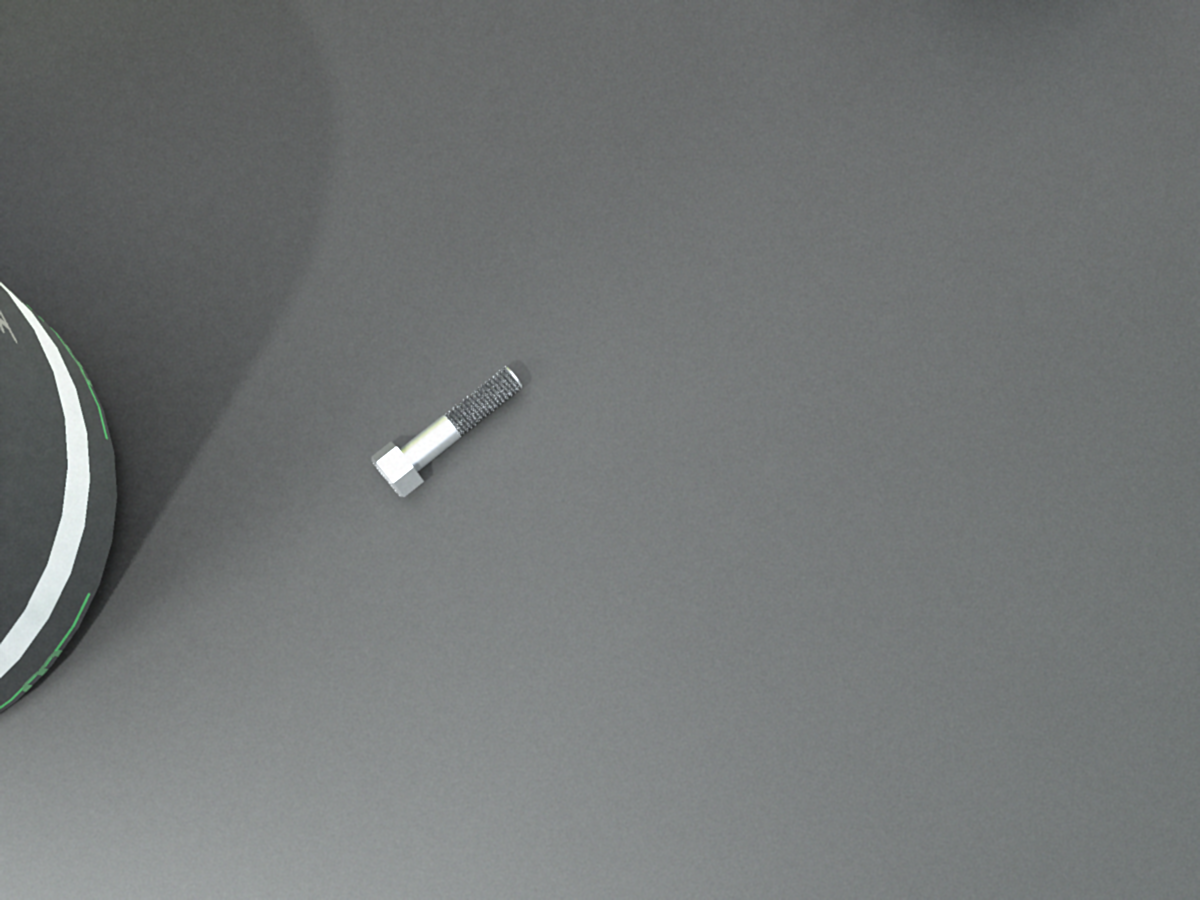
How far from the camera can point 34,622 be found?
258 millimetres

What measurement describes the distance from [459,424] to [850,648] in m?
0.076

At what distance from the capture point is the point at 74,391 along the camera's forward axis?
0.268m

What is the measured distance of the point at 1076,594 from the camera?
28.4 centimetres

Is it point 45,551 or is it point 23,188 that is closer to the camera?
point 45,551

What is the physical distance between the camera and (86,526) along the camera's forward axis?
0.266m

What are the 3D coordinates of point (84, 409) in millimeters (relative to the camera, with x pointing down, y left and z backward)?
(-7, 83, -271)

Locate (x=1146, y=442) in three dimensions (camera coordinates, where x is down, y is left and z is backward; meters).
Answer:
(-0.001, -0.094, -0.290)

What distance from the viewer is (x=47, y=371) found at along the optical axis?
10.04 inches

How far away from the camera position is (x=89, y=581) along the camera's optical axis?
27.4cm

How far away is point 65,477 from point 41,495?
11 mm

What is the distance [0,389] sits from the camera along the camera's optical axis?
22.9 centimetres

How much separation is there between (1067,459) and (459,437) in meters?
0.104

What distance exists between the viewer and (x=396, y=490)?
282 mm

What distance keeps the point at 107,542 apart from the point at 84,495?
0.016m

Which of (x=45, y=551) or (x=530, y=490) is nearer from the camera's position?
(x=45, y=551)

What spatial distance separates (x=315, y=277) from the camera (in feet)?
0.970

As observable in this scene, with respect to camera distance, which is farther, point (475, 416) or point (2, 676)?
point (475, 416)

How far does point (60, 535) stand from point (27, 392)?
26 millimetres

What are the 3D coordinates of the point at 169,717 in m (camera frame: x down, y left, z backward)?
(0.044, 0.072, -0.280)

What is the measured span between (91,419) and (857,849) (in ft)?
0.470
